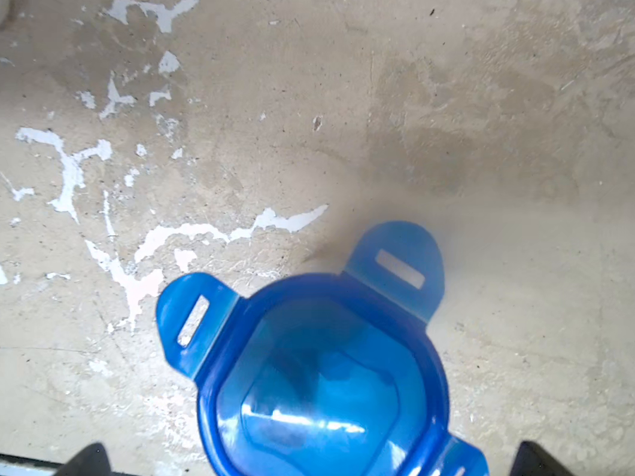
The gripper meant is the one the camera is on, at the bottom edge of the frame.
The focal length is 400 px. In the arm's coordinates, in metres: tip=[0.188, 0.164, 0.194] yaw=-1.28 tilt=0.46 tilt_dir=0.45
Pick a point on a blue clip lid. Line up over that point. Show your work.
Blue clip lid: pixel (321, 402)
Going straight down, the gripper lands at: (319, 398)
Gap right in the image ≈ 0.001 m
Gap up in the image ≈ -0.001 m
Image right, in the arm's axes = (cos(yaw), sin(yaw)) = (cos(-1.28), sin(-1.28)) = (0.287, -0.958)
Image up, in the arm's axes = (-sin(yaw), cos(yaw)) = (0.958, 0.287)
Move = gap right × image right + gap up × image up = 0.001 × (0.287, -0.958) + (-0.001) × (0.958, 0.287) = (-0.001, -0.001) m
Target = tip + move = (0.188, 0.164) + (-0.001, -0.001) = (0.187, 0.163) m
Distance to move = √((-0.001)² + (-0.001)²) = 0.001 m
Lined up before moving (within 0.02 m)? 0.001 < 0.02, so yes
